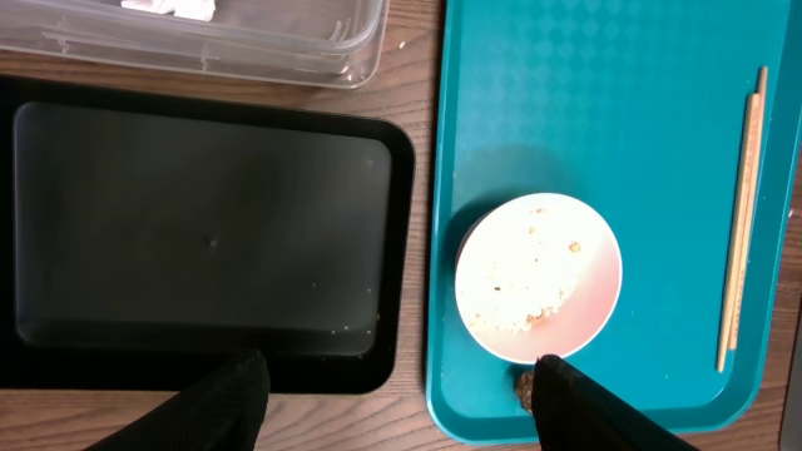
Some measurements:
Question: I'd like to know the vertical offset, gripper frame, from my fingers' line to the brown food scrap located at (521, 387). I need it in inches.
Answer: down 7 inches

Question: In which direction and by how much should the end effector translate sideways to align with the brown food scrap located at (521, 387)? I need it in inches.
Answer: right 4 inches

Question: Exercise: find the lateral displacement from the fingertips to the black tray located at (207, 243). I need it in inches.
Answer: left 5 inches

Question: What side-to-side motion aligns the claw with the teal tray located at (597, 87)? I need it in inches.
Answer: right 6 inches

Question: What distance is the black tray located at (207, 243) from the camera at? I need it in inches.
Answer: 11 inches

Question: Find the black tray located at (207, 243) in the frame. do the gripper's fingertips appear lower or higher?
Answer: lower

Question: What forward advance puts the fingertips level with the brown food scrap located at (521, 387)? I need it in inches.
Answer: 6 inches

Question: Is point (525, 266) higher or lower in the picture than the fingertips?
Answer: higher

